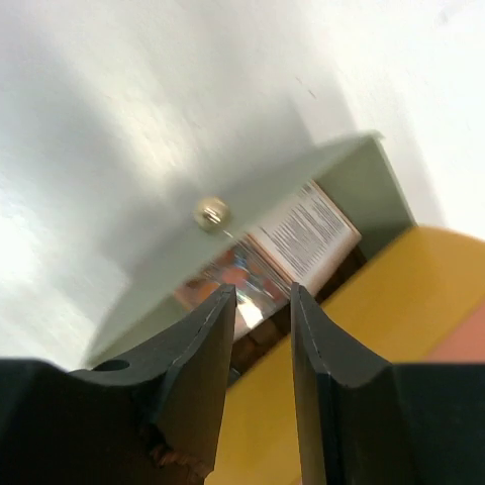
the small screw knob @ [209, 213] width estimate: 2.3 cm
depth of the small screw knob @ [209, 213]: 24.8 cm
